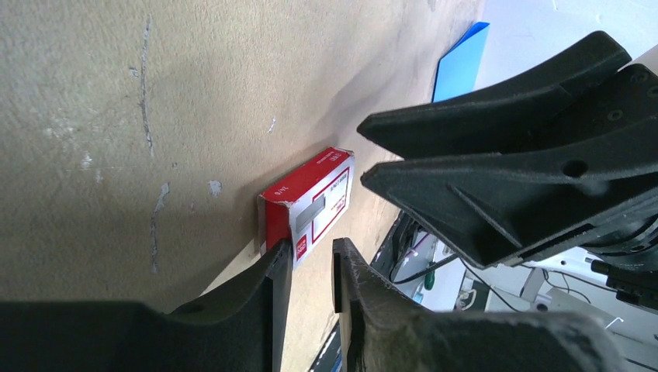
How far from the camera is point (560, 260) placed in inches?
15.12

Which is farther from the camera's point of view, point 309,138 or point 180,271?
point 309,138

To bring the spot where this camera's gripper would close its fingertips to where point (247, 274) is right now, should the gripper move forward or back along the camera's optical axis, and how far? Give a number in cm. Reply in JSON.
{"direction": "back", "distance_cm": 5.0}

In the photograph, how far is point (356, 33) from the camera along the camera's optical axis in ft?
0.60

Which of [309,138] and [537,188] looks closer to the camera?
[537,188]

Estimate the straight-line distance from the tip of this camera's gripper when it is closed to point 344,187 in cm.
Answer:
4.9

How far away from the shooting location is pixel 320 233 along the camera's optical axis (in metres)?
0.17

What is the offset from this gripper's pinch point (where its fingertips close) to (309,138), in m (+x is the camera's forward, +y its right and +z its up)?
(0.023, -0.005, 0.051)

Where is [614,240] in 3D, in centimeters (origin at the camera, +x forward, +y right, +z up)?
(17.2, 14.6, -2.7)

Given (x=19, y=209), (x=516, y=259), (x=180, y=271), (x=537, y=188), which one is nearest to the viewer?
(x=19, y=209)

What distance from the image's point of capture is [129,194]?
0.09 m

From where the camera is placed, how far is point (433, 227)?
160 mm

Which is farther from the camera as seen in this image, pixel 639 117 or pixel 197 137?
pixel 639 117

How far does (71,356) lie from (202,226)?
95 millimetres

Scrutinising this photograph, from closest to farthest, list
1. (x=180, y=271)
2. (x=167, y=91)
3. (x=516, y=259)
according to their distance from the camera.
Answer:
1. (x=167, y=91)
2. (x=180, y=271)
3. (x=516, y=259)

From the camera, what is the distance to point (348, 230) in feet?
0.90

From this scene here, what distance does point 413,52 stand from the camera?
0.29 meters

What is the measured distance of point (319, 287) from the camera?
250 millimetres

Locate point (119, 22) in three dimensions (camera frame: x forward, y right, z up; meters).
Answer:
(0.077, -0.050, 0.039)

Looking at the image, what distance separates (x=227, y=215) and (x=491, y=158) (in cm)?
11.0

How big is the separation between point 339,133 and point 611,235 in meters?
0.15

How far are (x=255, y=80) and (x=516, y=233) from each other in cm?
13.4

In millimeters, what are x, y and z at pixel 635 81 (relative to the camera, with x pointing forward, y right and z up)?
(144, 131, 47)

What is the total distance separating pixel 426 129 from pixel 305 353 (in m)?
0.20

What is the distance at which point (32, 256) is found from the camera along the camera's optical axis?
0.07 meters

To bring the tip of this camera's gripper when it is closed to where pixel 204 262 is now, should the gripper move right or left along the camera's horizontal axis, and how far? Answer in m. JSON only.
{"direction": "left", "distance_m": 0.042}

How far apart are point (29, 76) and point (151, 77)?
0.085ft
